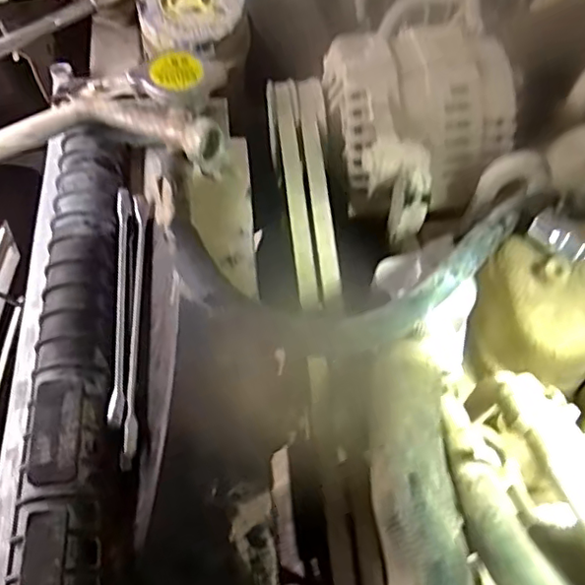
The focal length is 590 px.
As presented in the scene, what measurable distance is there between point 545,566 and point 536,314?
152 mm

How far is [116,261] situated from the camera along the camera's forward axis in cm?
37.4

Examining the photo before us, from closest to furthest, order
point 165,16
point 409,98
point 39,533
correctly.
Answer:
point 39,533 < point 409,98 < point 165,16

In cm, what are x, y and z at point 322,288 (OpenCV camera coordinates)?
(2.0, -0.3, 40.0)

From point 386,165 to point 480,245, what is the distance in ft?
0.27

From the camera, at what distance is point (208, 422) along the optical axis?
309 mm

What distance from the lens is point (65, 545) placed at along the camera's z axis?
0.28m

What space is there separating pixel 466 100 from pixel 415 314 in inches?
7.33

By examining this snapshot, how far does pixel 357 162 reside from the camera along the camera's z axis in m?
0.43

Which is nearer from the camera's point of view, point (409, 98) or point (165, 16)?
point (409, 98)

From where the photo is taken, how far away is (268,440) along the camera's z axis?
306mm

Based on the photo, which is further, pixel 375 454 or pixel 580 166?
pixel 580 166

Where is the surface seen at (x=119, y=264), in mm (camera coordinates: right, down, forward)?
(-107, -17, 374)

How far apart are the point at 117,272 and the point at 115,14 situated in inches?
11.56

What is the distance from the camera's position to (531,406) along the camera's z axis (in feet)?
1.04

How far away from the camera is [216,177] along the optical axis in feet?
1.22

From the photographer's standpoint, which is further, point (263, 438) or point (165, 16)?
point (165, 16)

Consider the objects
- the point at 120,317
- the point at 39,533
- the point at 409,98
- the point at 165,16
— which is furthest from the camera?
the point at 165,16

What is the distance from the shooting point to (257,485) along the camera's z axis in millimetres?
301

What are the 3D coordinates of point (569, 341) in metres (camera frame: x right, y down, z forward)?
(0.170, 0.030, 0.357)

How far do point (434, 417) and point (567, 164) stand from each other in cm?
25.3

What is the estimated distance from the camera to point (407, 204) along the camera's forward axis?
0.40 m

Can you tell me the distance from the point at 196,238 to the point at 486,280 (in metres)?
0.20
